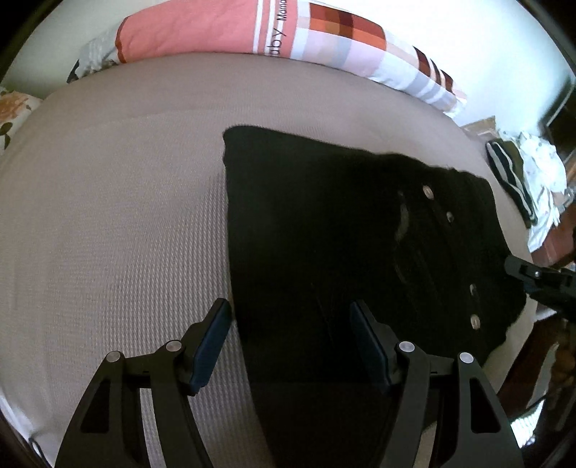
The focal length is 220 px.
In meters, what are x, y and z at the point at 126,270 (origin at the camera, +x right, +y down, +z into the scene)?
(-0.108, 0.017, 0.118)

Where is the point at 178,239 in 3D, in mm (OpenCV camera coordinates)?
(-74, -3, 137)

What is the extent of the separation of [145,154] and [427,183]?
244 mm

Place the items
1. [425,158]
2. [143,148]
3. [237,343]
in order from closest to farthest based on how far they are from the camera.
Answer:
1. [237,343]
2. [143,148]
3. [425,158]

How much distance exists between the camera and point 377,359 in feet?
0.23

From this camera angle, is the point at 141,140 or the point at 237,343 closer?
the point at 237,343

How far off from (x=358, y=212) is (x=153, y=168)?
0.543 feet

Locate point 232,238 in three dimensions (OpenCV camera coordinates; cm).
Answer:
(-3.1, -0.3, 11.9)

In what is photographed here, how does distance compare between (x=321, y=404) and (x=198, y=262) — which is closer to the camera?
(x=321, y=404)

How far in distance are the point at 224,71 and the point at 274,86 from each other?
9.0cm

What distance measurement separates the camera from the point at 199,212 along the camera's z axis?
0.488 feet

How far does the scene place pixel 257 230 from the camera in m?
0.12

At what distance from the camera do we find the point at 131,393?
50 millimetres

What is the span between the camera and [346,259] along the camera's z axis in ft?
0.40

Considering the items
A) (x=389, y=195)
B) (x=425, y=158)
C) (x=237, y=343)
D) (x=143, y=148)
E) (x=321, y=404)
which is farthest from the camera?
(x=425, y=158)

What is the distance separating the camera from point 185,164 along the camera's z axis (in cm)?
16.3

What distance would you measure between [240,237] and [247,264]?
1.6 cm

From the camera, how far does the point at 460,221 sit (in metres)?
0.14

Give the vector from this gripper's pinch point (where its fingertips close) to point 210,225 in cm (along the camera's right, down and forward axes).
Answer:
(-5.4, -4.8, 1.6)

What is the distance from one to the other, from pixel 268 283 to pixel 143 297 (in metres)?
0.08

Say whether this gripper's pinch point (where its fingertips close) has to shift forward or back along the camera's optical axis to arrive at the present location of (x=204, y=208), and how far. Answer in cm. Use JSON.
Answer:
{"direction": "forward", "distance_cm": 2.0}

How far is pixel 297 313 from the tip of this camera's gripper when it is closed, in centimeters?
2.3

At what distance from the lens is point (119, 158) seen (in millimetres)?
150

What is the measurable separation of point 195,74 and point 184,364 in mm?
362

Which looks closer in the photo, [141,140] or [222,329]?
[222,329]

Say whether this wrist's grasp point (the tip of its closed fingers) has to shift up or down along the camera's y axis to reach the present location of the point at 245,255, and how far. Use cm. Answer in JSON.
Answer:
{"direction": "up", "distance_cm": 2.9}

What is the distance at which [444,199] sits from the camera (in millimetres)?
148
